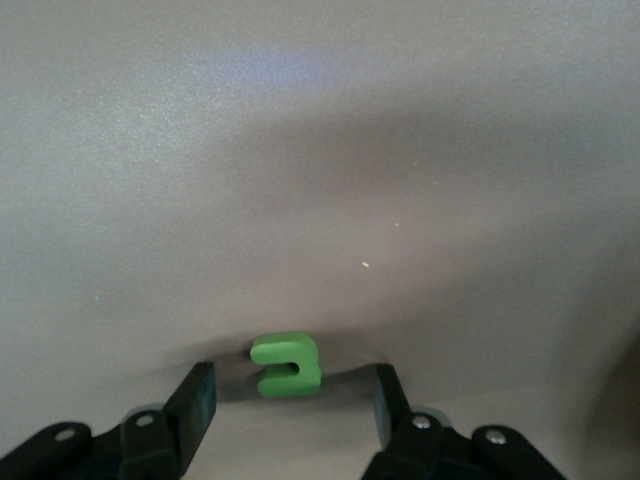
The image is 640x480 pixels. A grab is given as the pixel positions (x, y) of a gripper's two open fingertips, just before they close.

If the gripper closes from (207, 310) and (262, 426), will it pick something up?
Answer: No

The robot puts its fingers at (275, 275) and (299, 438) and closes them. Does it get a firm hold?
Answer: Yes

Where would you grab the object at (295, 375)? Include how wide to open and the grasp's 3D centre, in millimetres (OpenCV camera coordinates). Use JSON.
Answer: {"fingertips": [[229, 370], [348, 353]], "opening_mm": 47, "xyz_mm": [-13, 47, 150]}

